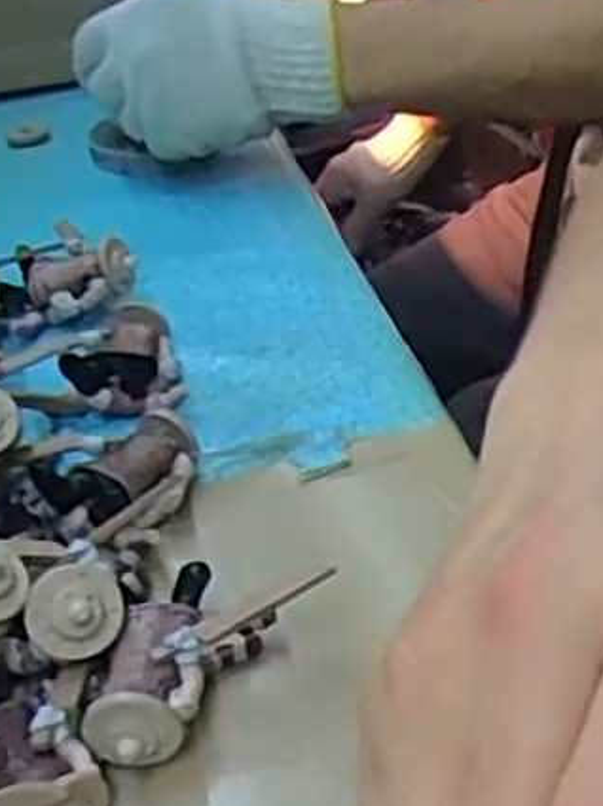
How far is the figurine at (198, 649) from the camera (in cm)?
34.2
